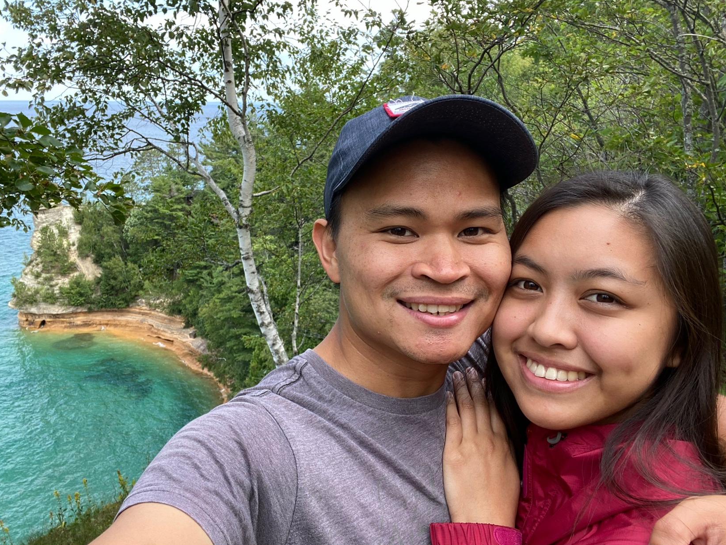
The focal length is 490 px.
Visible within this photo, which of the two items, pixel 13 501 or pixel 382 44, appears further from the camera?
pixel 13 501

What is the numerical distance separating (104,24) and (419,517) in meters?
8.64

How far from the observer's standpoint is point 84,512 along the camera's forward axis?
12977 millimetres

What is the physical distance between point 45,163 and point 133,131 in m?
6.69

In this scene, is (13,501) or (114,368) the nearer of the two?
(13,501)

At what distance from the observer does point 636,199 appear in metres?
1.51

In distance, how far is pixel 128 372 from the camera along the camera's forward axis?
28046 mm

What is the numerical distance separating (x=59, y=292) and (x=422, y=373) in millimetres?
38150

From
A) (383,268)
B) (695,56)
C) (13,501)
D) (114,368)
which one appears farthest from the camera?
(114,368)

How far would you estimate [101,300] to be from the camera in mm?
33298

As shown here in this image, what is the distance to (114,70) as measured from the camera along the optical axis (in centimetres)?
802

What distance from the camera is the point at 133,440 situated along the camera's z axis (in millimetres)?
22878

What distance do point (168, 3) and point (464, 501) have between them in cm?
813

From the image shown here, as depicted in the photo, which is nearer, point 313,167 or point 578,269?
point 578,269

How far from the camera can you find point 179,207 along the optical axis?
19.5 m

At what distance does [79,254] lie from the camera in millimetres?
35122

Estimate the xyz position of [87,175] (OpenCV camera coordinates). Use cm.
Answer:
(-170, -60, 293)

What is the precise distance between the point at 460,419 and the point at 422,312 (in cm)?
40

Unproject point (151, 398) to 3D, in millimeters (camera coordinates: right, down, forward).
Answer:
(-11332, 6748, 25704)

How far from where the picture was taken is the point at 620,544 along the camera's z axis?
115 centimetres

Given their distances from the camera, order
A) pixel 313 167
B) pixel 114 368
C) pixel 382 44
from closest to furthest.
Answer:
pixel 382 44 < pixel 313 167 < pixel 114 368

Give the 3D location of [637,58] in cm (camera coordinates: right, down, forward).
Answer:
(311, -244, 578)

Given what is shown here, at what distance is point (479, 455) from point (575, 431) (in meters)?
0.29
